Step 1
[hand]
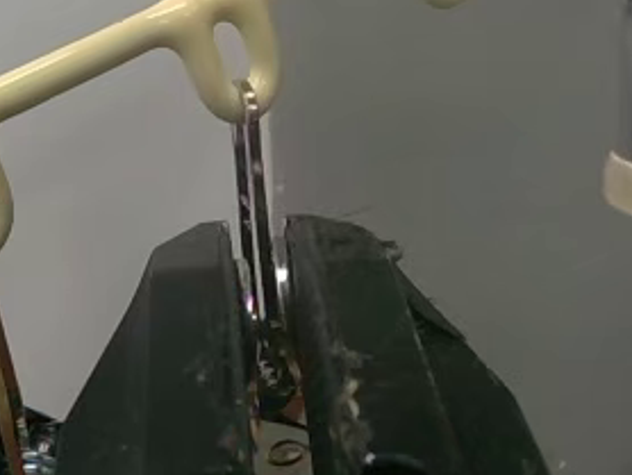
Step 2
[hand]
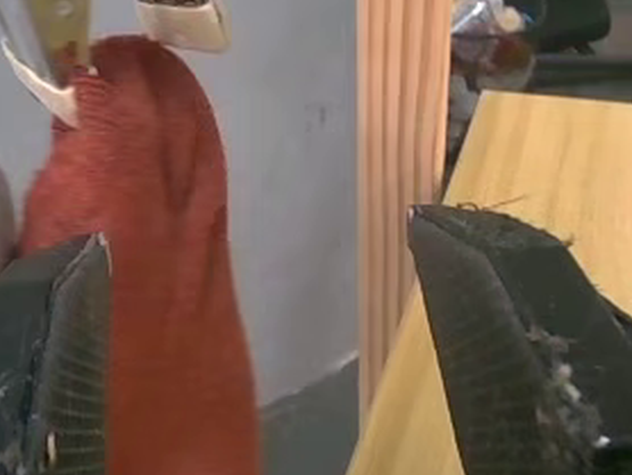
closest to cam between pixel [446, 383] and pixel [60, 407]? pixel [60, 407]
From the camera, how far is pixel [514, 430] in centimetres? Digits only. 7.9
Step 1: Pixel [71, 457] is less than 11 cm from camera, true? yes
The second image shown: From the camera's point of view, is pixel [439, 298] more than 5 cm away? yes
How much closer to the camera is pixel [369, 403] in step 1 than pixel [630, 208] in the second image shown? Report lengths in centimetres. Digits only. 36.2
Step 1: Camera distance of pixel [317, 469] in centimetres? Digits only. 7.2
